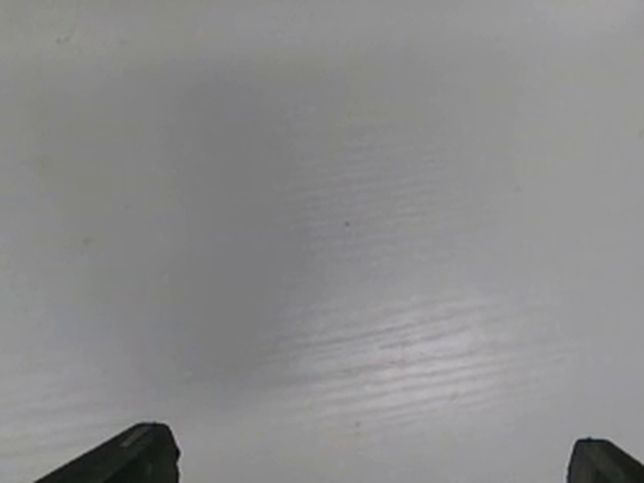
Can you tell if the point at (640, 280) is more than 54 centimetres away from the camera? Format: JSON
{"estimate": false}
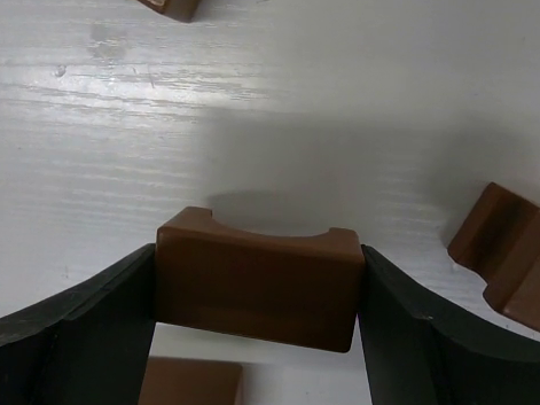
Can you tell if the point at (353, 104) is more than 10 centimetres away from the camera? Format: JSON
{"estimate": true}
